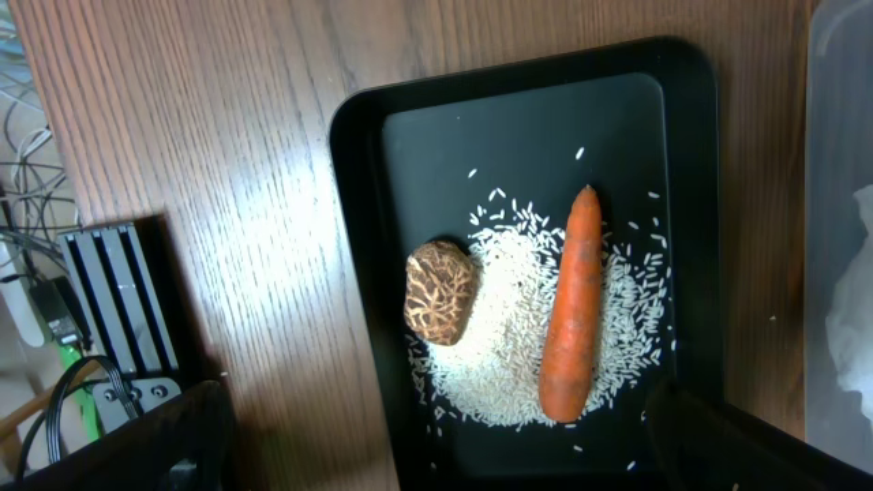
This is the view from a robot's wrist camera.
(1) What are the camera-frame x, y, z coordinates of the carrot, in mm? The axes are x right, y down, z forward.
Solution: [72, 59, 249]
